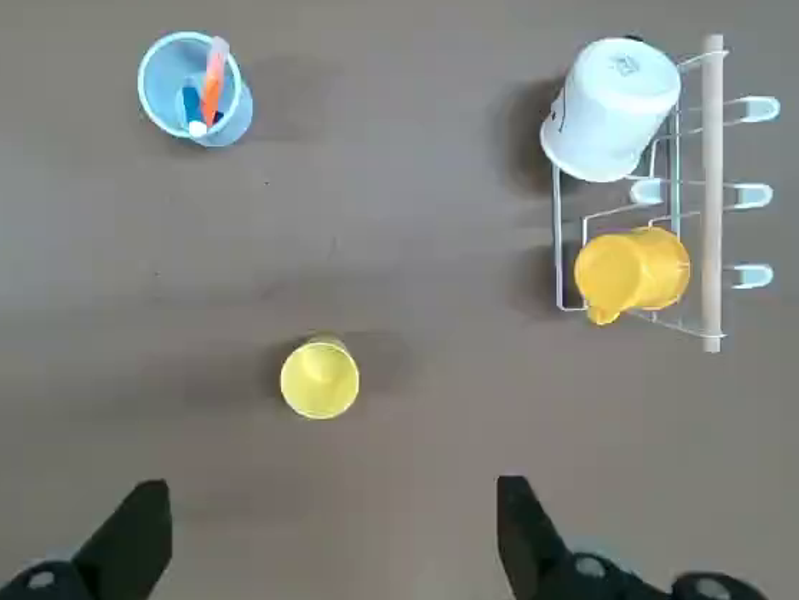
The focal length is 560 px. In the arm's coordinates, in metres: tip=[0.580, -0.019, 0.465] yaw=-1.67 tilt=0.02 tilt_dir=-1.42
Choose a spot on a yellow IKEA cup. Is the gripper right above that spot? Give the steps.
Yellow IKEA cup: pixel (636, 269)
Going straight down, the gripper lands at: (355, 288)
Error right in the picture ~ 0.231 m
Error up in the picture ~ 0.031 m
Picture right, in the arm's axes = (cos(yaw), sin(yaw)) = (cos(-1.67), sin(-1.67)) = (-0.099, -0.995)
Picture up, in the arm's axes = (-sin(yaw), cos(yaw)) = (0.995, -0.099)
Move = error right * picture right + error up * picture up = 0.231 * (-0.099, -0.995) + 0.031 * (0.995, -0.099) = (0.008, -0.233) m
New position = tip + move = (0.580, -0.019) + (0.008, -0.233) = (0.588, -0.252) m
Distance to move = sqrt(0.008**2 + (-0.233)**2) = 0.233 m
Lined up (within 0.02 m)? 0.233 >= 0.02, so no
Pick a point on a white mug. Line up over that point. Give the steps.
White mug: pixel (620, 89)
Going straight down, the gripper lands at: (355, 288)
Error right in the picture ~ 0.213 m
Error up in the picture ~ 0.174 m
Picture right, in the arm's axes = (cos(yaw), sin(yaw)) = (cos(-1.67), sin(-1.67)) = (-0.099, -0.995)
Picture up, in the arm's axes = (-sin(yaw), cos(yaw)) = (0.995, -0.099)
Move = error right * picture right + error up * picture up = 0.213 * (-0.099, -0.995) + 0.174 * (0.995, -0.099) = (0.152, -0.229) m
New position = tip + move = (0.580, -0.019) + (0.152, -0.229) = (0.732, -0.248) m
Distance to move = sqrt(0.152**2 + (-0.229)**2) = 0.275 m
Already lined up (within 0.02 m)? 0.275 >= 0.02, so no
